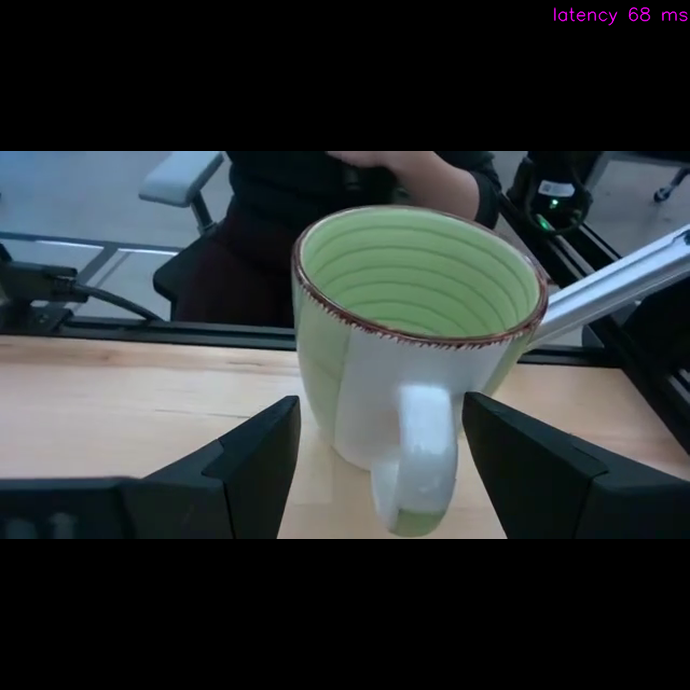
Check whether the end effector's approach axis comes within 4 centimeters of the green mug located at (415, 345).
Yes
